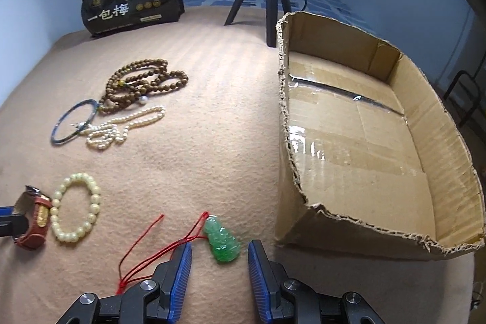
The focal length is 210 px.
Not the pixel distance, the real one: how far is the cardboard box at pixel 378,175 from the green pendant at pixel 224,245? Around 0.132 m.
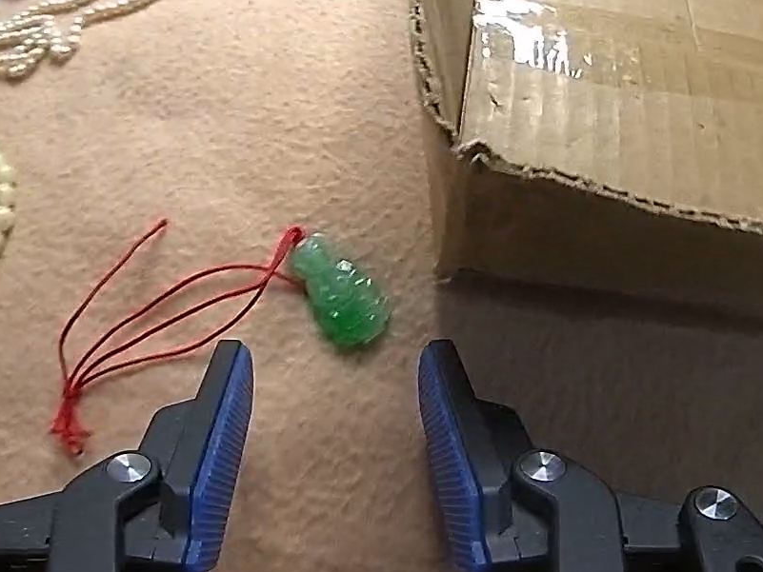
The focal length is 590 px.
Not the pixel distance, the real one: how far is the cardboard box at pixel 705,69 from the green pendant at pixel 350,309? Around 0.132 m.
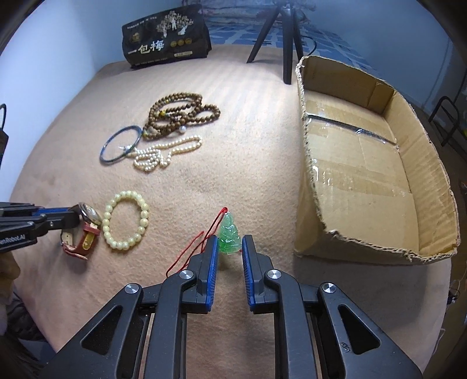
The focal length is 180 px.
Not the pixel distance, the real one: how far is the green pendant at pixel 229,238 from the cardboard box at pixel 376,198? Around 0.150 m.
